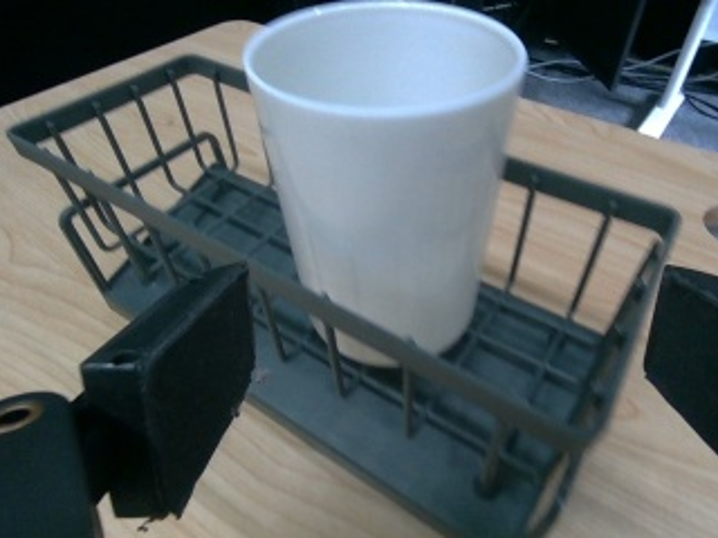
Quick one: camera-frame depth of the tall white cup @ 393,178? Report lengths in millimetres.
roughly 115 mm
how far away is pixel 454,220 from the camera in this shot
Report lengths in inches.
roughly 5.1 in
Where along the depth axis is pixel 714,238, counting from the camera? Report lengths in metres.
roughly 0.281 m
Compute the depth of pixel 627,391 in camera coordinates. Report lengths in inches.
roughly 8.4 in
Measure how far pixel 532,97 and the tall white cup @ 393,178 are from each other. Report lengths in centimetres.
roughly 177.0 cm
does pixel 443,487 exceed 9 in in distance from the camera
no
